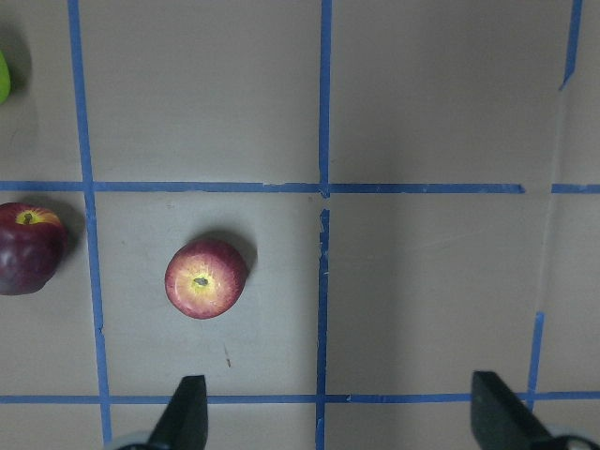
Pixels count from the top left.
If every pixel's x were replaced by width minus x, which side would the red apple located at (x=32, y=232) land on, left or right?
right
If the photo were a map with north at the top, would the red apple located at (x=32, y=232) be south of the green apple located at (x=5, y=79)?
yes
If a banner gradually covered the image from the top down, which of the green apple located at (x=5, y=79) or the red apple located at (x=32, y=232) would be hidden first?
the green apple
